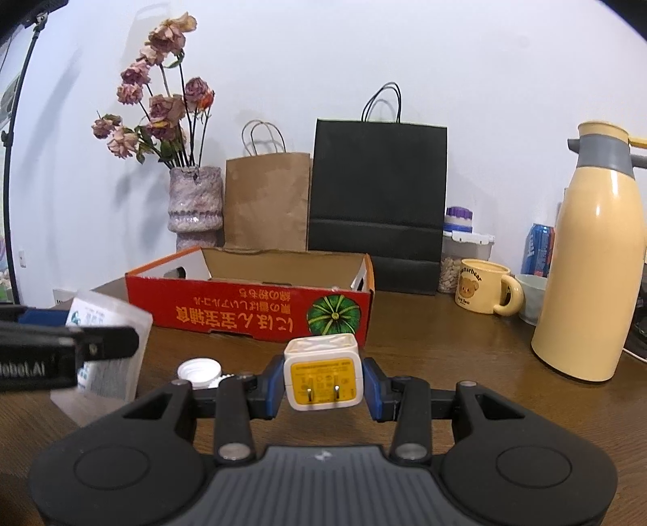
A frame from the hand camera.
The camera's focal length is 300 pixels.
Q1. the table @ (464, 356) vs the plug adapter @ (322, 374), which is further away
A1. Farther: the table

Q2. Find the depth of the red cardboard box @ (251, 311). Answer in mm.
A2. Maybe 338 millimetres.

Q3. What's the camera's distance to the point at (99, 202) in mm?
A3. It's roughly 771 millimetres from the lens.

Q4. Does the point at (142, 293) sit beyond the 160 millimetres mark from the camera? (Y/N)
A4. Y.

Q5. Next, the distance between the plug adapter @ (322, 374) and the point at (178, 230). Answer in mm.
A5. Around 594 millimetres.

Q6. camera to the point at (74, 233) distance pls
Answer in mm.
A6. The camera is 830 millimetres from the point at (74, 233).

